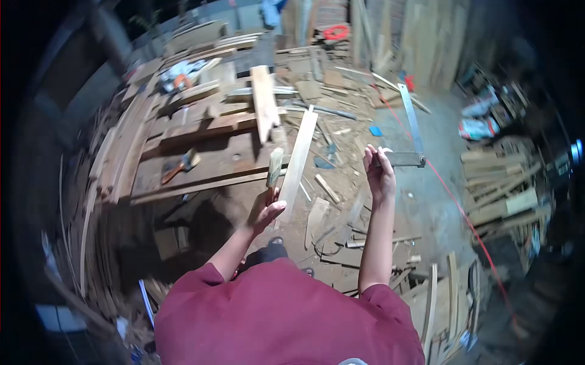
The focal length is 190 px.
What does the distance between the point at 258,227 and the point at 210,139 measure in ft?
1.35

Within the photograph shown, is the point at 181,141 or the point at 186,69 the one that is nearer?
the point at 181,141

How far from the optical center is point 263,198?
42.9 centimetres

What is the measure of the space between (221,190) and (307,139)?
114.6cm

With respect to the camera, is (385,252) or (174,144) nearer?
(385,252)

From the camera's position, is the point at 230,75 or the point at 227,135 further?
the point at 230,75

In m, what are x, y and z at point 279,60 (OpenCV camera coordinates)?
(-0.204, -1.583, 1.912)

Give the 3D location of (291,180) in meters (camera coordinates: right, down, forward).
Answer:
(-0.011, -0.018, 0.417)

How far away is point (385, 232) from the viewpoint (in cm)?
39.7

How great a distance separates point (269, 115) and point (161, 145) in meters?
0.46

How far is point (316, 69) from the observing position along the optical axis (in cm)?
170.4

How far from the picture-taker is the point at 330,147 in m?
1.58

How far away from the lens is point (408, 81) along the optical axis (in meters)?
1.72

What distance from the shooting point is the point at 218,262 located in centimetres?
37.7

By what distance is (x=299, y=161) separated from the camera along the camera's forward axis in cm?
42.3

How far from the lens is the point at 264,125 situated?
1.994 feet

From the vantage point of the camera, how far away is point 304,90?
1.68 metres

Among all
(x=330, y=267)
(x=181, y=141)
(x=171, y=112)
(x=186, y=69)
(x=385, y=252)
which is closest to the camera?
(x=385, y=252)

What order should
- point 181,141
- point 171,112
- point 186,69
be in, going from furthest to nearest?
point 186,69, point 171,112, point 181,141

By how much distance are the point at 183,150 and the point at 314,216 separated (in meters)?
1.04

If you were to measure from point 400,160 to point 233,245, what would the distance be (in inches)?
17.42

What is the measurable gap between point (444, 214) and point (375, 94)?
1.41m

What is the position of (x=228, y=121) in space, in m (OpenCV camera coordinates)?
(-0.239, -0.239, 0.604)
